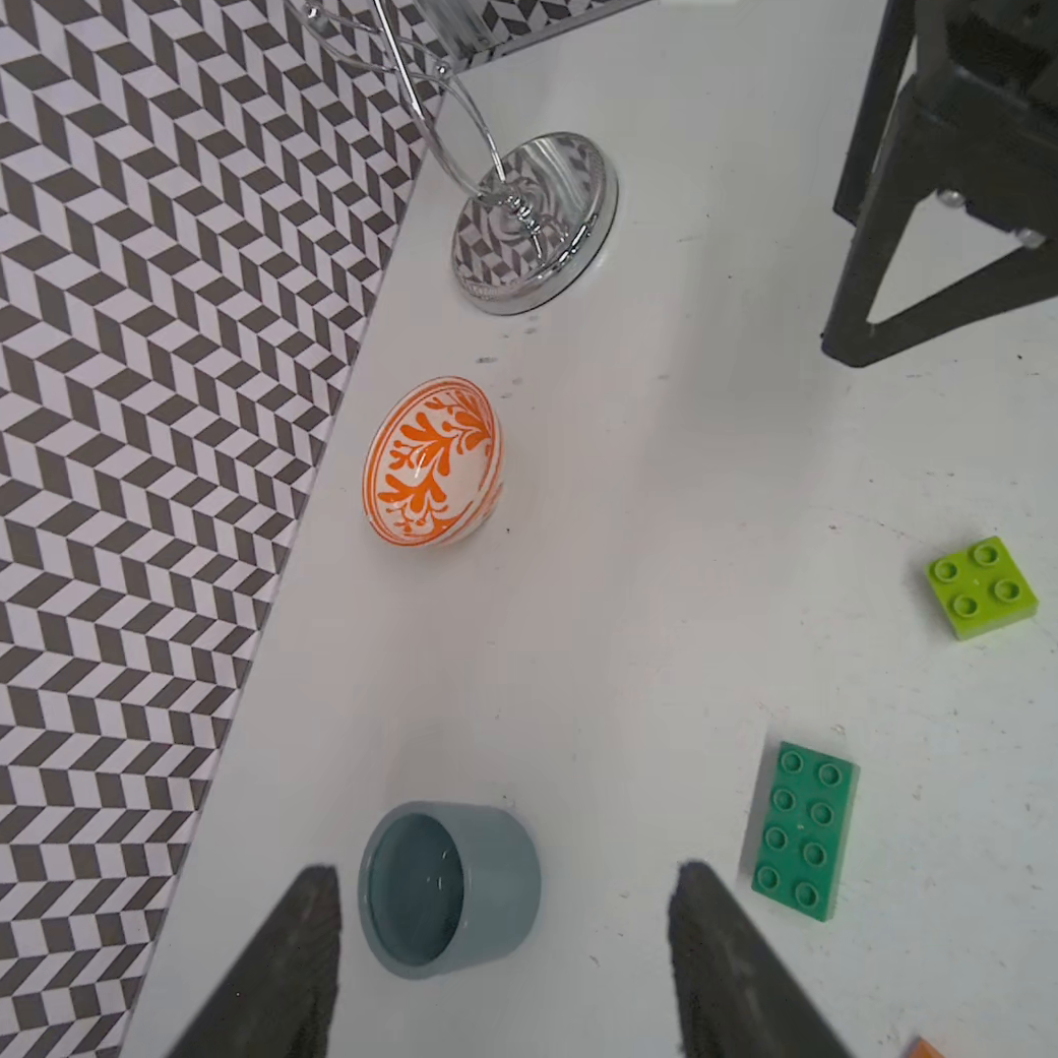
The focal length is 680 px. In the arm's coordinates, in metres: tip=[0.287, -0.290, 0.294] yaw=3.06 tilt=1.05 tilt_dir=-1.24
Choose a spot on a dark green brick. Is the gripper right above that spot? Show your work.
Dark green brick: at (803, 830)
Going straight down, the gripper lands at: (835, 859)
Gap right in the image ~ -0.012 m
Gap up in the image ~ 0.011 m
Image right, in the arm's axes = (cos(yaw), sin(yaw)) = (cos(3.06), sin(3.06)) = (-0.997, 0.082)
Image up, in the arm's axes = (-sin(yaw), cos(yaw)) = (-0.082, -0.997)
Move = gap right * image right + gap up * image up = -0.012 * (-0.997, 0.082) + 0.011 * (-0.082, -0.997) = (0.011, -0.012) m
Goal = tip + move = (0.287, -0.290) + (0.011, -0.012) = (0.298, -0.302) m
Length of the move = sqrt(0.011**2 + (-0.012)**2) = 0.016 m
Lined up (within 0.02 m)? 0.016 < 0.02, so yes
